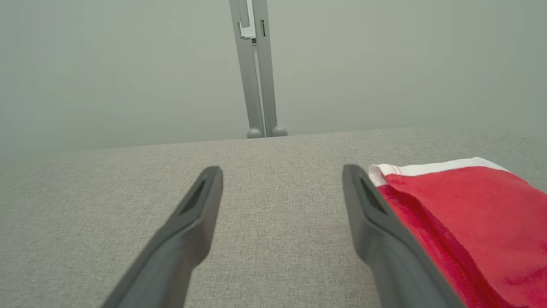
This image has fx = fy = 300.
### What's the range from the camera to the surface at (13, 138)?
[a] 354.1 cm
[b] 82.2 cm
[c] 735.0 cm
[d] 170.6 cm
[b] 82.2 cm

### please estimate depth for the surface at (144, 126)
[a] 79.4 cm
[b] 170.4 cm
[a] 79.4 cm

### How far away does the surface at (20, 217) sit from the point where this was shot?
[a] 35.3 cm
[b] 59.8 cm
[a] 35.3 cm

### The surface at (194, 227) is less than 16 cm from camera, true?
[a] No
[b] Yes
[b] Yes

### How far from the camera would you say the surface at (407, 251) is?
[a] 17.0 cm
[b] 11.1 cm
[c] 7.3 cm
[c] 7.3 cm

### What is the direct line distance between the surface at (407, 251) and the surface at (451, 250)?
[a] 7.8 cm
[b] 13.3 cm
[b] 13.3 cm

